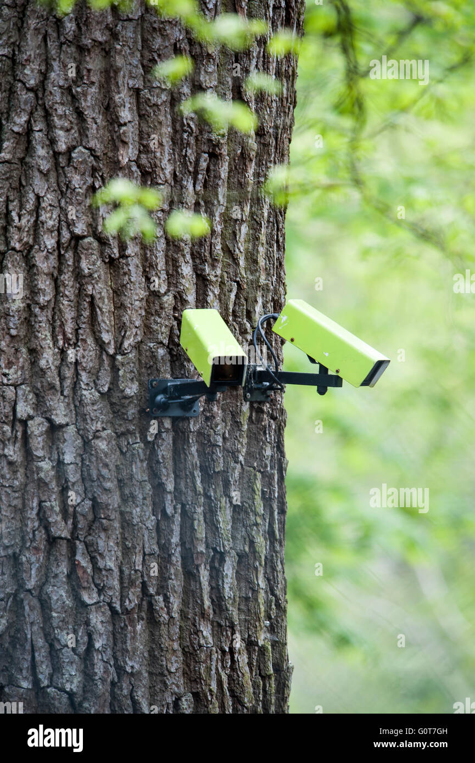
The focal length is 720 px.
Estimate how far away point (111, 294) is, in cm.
153.0
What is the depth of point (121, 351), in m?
1.54
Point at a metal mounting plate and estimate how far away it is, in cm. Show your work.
Location: (172, 404)
Opposite edges: (148, 388), (199, 415)
Size in the image = sqrt((199 - 148)^2 + (415 - 388)^2) = 58 px
Actual size: about 12.2 cm
Distance from the camera = focal length * actual size / size in the image = 720 * 12.2 / 58 = 151.4 cm
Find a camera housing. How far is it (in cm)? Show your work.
Location: (330, 343)
Opposite edges: (281, 311), (379, 375)
Size in the image = sqrt((379 - 281)^2 + (375 - 311)^2) = 117 px
Actual size: about 22.9 cm
Distance from the camera = focal length * actual size / size in the image = 720 * 22.9 / 117 = 140.9 cm
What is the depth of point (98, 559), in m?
1.53
